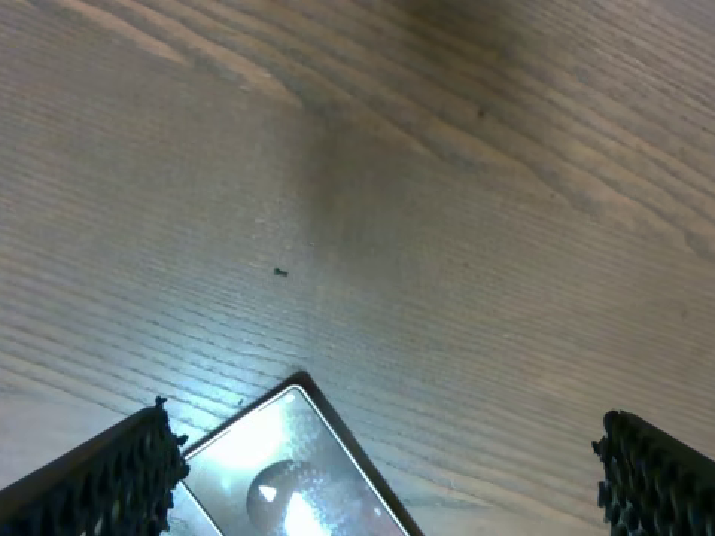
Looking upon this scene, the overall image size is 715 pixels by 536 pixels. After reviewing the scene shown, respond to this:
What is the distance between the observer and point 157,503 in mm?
89

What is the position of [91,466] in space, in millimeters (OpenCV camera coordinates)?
(-39, 29, 74)

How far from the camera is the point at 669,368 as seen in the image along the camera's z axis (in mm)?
281

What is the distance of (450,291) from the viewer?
269 millimetres

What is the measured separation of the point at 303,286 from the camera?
26.3 cm

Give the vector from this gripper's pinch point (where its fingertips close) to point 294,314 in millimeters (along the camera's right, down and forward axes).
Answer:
(-41, -9, 168)

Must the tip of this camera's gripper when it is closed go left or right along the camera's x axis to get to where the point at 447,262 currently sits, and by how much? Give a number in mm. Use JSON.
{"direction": "right", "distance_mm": 43}

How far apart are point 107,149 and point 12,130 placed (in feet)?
0.14

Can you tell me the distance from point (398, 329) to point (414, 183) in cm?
8.1

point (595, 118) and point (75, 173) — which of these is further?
point (595, 118)

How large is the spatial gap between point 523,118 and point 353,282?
13.5cm

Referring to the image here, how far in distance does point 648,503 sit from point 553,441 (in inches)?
8.69

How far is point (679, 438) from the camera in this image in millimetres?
282

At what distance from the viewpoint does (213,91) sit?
257mm

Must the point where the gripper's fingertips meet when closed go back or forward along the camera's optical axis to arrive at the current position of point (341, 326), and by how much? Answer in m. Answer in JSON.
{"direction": "forward", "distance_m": 0.170}

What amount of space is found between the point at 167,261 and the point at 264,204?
5.7cm

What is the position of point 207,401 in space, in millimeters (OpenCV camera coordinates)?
(-77, 70, 261)

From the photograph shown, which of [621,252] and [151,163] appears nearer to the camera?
[151,163]

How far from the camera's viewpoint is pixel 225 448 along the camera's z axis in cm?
26.2

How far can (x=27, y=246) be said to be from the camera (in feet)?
0.83

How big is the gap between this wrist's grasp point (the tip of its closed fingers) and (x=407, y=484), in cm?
19.7

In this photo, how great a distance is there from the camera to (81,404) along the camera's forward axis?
25.6cm

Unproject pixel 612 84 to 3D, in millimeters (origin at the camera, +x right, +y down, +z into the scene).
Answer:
(152, -110, 274)

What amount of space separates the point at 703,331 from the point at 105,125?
1.183 ft
